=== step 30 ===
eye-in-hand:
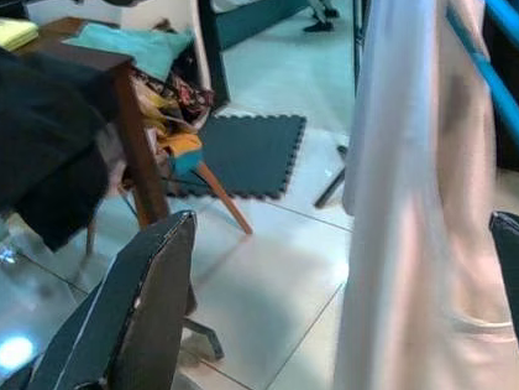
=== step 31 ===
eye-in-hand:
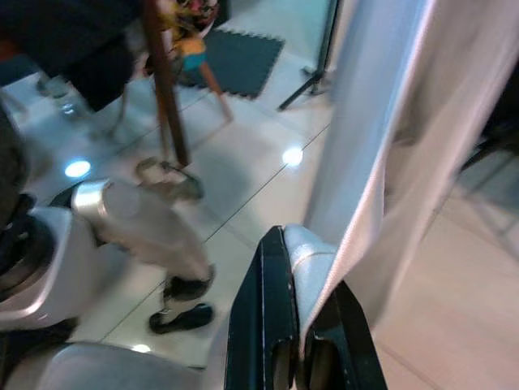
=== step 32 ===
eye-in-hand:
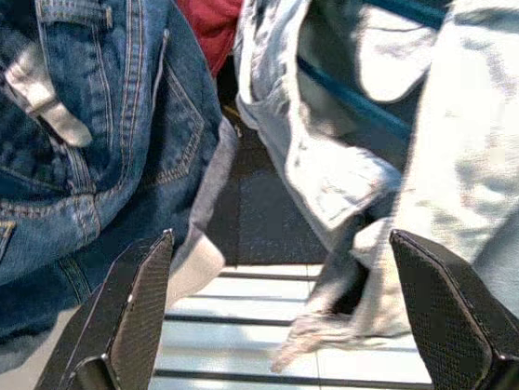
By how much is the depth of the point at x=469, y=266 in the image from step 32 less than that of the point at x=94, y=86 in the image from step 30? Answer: 801 mm.
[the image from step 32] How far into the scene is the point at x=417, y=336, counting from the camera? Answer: 103 mm.
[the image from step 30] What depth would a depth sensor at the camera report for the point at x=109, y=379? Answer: 71 mm.
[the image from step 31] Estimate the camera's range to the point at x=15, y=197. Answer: 266 mm.
